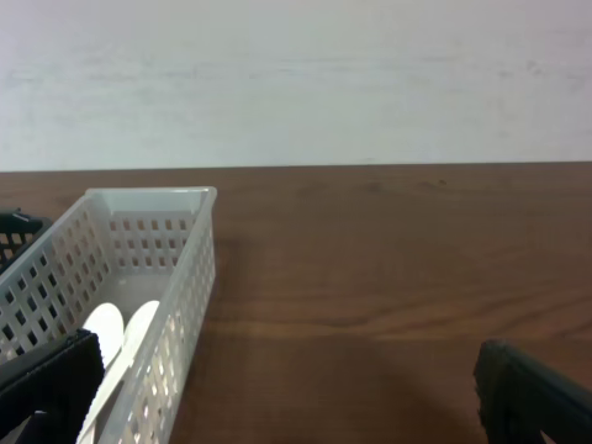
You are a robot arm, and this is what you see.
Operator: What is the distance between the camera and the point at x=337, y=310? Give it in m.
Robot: 0.348
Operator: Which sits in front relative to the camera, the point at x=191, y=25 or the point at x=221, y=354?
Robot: point at x=221, y=354
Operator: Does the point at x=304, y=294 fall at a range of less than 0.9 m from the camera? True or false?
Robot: True
